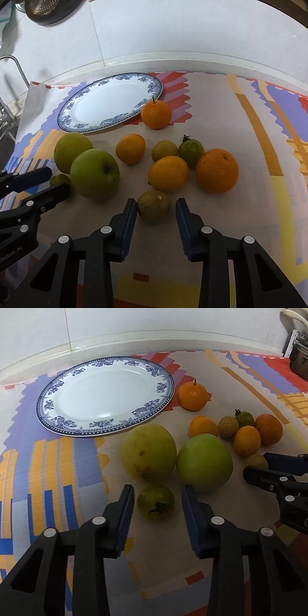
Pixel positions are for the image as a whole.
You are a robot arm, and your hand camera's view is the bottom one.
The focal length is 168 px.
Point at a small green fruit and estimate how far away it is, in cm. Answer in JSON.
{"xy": [156, 501], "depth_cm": 11.6}
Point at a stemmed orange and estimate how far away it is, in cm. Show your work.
Position in the image: (192, 396)
Edges: (181, 385), (203, 407)
Size in pixels = √((203 - 181)² + (407 - 385)²) = 31 px
Actual size ≈ 4.1 cm
Distance = focal length · actual size / size in pixels = 168 · 4.1 / 31 = 22.2 cm
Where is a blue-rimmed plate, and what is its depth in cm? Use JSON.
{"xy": [50, 404], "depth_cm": 21.0}
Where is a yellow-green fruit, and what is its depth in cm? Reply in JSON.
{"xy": [148, 452], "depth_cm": 12.2}
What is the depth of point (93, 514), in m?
0.129
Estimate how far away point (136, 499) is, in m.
0.140
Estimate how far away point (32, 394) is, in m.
0.243
